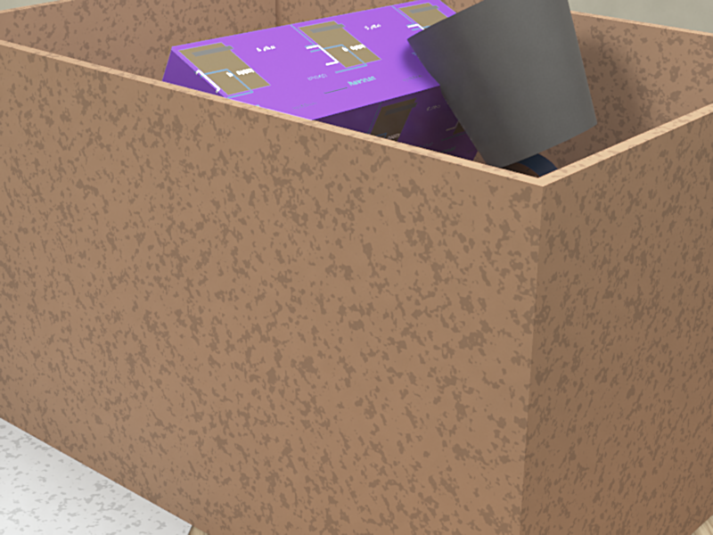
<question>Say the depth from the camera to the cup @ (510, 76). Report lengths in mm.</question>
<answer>In camera coordinates, the cup @ (510, 76) has a depth of 617 mm.</answer>
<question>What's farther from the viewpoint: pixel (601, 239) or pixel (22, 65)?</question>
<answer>Out of pixel (601, 239) and pixel (22, 65), the one further from the camera is pixel (22, 65).</answer>
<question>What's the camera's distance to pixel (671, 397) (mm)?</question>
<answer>The camera sees pixel (671, 397) at a depth of 564 mm.</answer>
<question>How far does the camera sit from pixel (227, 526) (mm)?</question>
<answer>Measured from the camera, pixel (227, 526) is 611 mm away.</answer>
